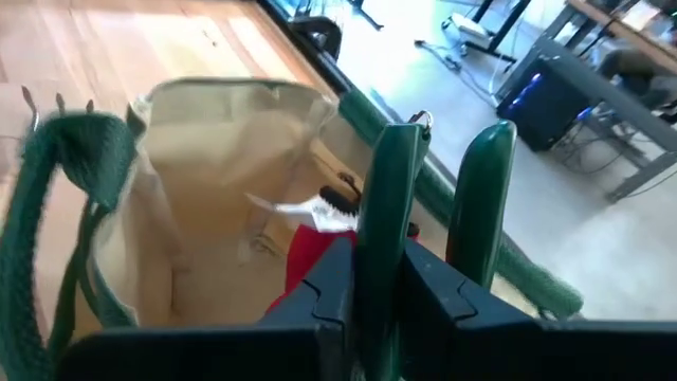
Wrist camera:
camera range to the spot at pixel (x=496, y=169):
0.09 m
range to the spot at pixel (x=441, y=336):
0.06 m
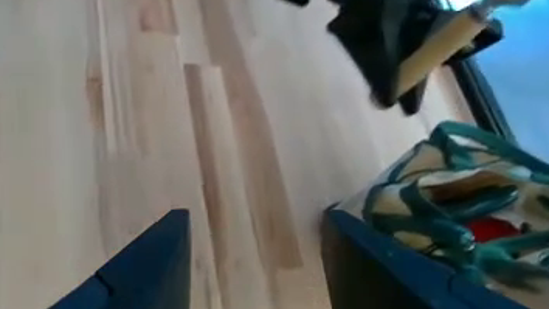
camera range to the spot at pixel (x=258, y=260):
0.47 m
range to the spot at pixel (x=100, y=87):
0.48 m
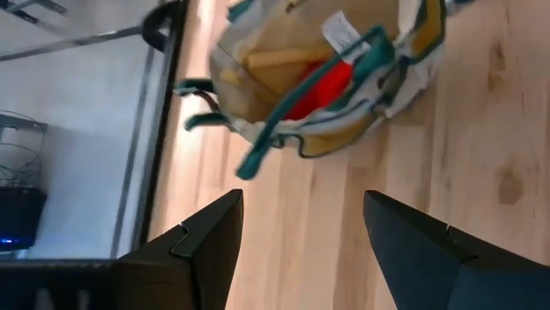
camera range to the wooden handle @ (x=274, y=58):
0.26 m
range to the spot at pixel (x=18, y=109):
2.64 m
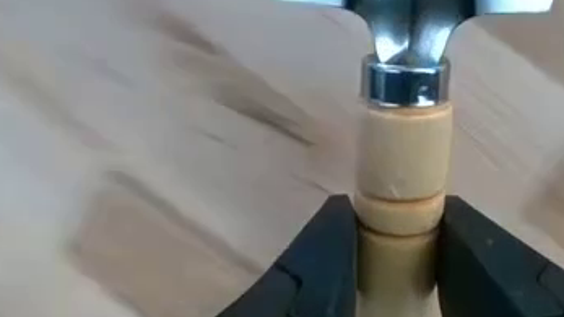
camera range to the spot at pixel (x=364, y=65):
0.09 m
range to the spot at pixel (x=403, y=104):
0.08 m
